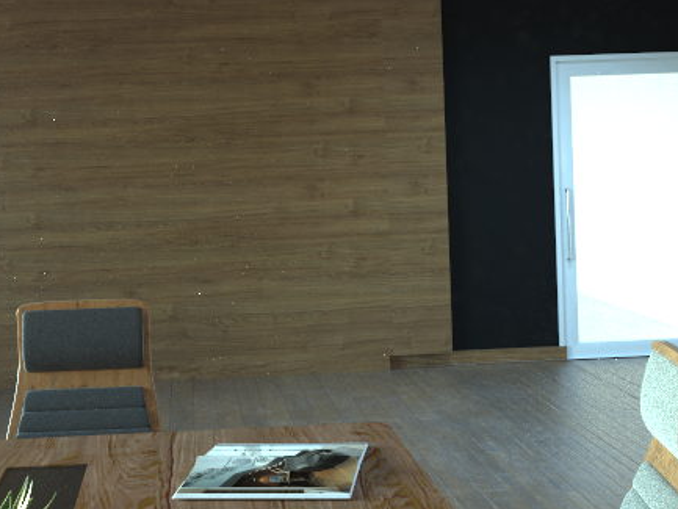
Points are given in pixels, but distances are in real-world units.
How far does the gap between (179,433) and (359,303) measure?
6.02 meters

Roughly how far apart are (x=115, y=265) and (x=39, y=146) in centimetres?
97

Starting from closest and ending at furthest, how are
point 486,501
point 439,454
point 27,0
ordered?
point 486,501 → point 439,454 → point 27,0

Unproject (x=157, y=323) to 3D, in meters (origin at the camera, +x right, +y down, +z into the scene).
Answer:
(-1.26, 0.48, 9.61)

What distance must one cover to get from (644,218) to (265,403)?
3224mm

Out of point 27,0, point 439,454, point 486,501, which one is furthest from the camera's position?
point 27,0

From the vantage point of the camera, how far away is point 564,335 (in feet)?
33.0

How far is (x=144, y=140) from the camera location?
9.51 meters

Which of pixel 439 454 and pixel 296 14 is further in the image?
pixel 296 14

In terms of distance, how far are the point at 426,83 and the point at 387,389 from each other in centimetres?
219

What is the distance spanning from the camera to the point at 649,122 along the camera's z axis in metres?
10.0

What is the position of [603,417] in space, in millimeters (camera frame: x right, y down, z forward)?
(1476, 908, 7930)

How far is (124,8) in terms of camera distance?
943cm

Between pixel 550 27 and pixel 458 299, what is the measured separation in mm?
2040

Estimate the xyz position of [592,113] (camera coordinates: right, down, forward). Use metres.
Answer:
(1.80, -1.01, 9.98)

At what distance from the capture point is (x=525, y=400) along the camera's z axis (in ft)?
28.0

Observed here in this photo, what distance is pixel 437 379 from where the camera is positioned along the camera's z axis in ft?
30.7

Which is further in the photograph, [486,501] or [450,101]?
[450,101]

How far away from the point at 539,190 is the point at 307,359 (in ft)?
6.69

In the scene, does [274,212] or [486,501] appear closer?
[486,501]

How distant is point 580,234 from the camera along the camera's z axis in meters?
10.0

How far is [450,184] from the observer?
9870 millimetres

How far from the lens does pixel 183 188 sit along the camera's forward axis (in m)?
9.56
